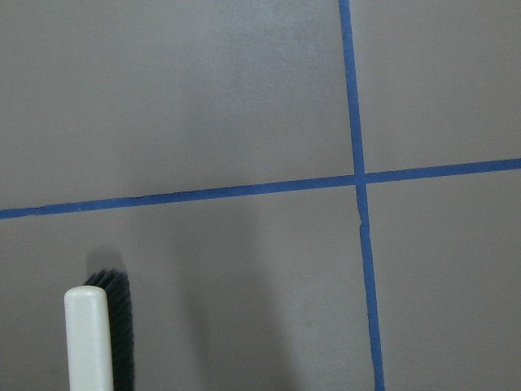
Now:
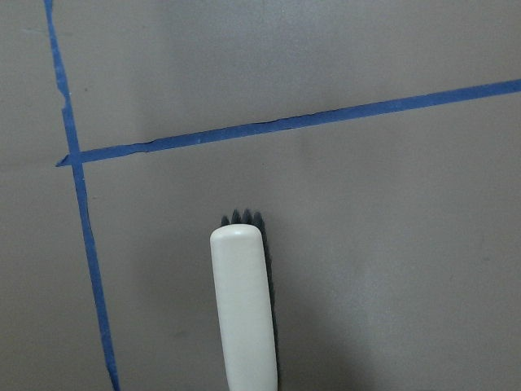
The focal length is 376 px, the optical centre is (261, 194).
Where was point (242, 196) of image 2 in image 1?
[112, 258]
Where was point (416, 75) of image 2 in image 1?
[257, 167]
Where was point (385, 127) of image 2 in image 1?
[231, 208]
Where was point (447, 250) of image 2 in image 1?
[278, 315]
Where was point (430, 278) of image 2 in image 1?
[264, 338]
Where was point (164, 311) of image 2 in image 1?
[41, 352]
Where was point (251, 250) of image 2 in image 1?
[95, 309]
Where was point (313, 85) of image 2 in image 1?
[175, 169]
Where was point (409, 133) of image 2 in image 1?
[250, 215]
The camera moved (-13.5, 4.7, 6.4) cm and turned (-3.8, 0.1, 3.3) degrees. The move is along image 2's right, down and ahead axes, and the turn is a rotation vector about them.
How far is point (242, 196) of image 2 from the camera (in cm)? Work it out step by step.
Same point in image 1: (112, 258)
Lens distortion: small
With the camera's turn undone = (112, 258) rotated by (3.8, -0.1, -3.3) degrees = (116, 241)
Disparity in x = 116 − 242 = -126 px
Pixels from centre = 116 − 261 = -145 px
Depth = (focal length × move right − pixels from centre × move ahead) / disparity = (376 × (-13.5) − (-145) × 6.4) / (-126) = (-5076 − (-928)) / (-126) = -4148 / (-126) = 32.9 cm
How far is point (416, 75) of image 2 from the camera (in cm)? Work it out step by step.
Same point in image 1: (257, 167)
Lens distortion: small
With the camera's turn undone = (257, 167) rotated by (3.8, -0.1, -3.3) degrees = (254, 142)
Disparity in x = 254 − 416 = -162 px
Pixels from centre = 254 − 261 = -7 px
Depth = (focal length × move right − pixels from centre × move ahead) / disparity = (376 × (-13.5) − (-7) × 6.4) / (-162) = (-5076 − (-44.8)) / (-162) = -5031.2 / (-162) = 31.1 cm
